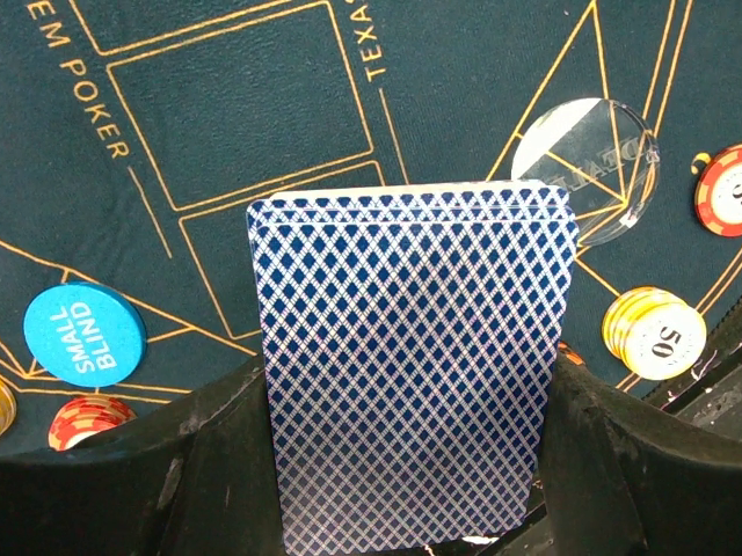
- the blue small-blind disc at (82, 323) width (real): 5.1 centimeters
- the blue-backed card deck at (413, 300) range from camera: 10.1 centimeters
